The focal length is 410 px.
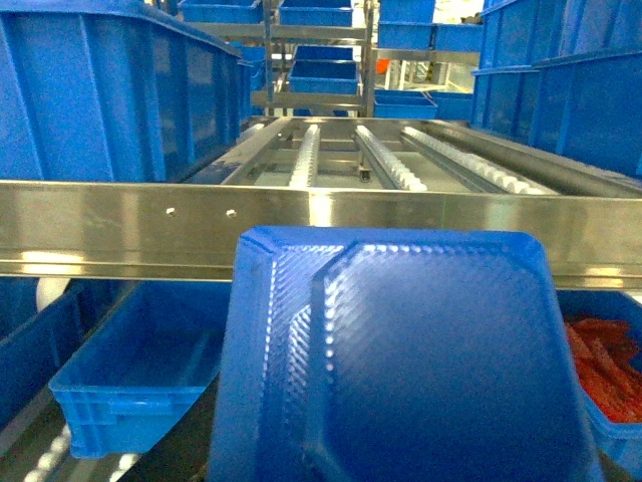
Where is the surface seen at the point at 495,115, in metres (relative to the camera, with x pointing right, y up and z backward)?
(0.428, 0.353, -1.049)

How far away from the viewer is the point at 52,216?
364mm

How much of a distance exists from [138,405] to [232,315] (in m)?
0.717

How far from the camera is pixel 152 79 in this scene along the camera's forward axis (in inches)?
14.80

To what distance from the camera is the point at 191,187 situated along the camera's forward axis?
0.359 m

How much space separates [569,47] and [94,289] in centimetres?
125.2

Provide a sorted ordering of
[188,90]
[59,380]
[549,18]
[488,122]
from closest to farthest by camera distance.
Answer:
[188,90] → [59,380] → [549,18] → [488,122]

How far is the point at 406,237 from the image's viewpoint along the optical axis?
7.0cm

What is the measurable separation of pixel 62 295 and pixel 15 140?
725mm

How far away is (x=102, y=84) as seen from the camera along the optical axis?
346mm

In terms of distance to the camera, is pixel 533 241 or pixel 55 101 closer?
pixel 533 241

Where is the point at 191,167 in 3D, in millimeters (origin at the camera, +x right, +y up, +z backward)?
(-177, 107, -514)

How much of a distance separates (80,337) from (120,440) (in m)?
0.420

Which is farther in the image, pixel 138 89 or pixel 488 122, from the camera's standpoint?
pixel 488 122

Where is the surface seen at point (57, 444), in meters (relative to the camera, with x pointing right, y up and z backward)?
(-0.518, -0.367, -0.768)

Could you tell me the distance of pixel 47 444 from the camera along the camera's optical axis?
2.530 ft

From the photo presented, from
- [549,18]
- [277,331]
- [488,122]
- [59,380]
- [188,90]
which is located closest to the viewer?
[277,331]

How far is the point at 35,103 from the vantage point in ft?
1.132

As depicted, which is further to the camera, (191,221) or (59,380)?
(59,380)

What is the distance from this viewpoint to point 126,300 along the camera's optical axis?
949mm

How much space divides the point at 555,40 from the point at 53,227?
906 millimetres

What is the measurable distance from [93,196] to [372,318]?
372mm

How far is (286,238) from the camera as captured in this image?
71mm
